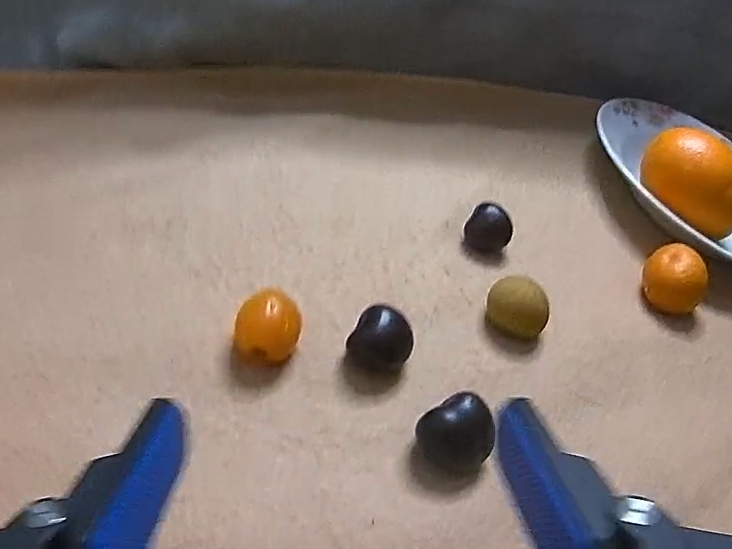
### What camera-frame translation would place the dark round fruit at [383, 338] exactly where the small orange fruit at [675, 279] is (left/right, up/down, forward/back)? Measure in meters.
right 0.150 m, then up 0.019 m, then forward 0.038 m

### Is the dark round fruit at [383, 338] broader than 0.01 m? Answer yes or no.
yes

